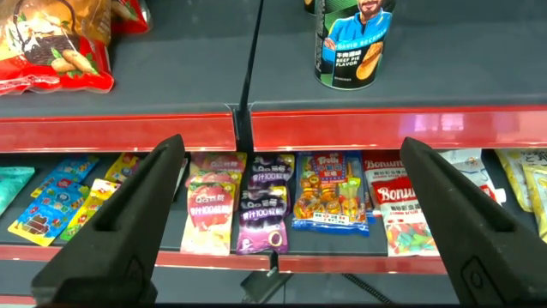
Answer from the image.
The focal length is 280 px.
Can you tell how far the spot at 411,78 is from the camera?
11 inches
i need the depth for the spot at 96,103
12 inches
Estimate how far from the lens the spot at 491,166 is.
25 inches
